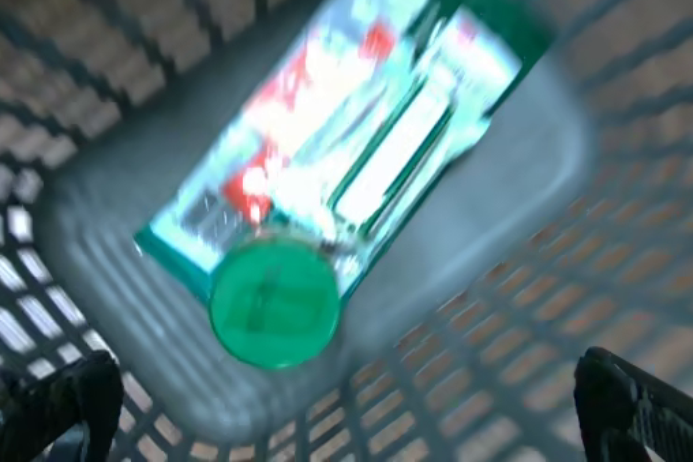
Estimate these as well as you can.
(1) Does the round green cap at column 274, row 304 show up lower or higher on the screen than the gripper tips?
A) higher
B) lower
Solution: A
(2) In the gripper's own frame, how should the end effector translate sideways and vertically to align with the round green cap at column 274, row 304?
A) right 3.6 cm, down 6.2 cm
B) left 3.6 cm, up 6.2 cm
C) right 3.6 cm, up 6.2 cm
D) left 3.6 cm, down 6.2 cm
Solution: D
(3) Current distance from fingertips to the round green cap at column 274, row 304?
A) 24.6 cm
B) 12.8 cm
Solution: B
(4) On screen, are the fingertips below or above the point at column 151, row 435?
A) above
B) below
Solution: A
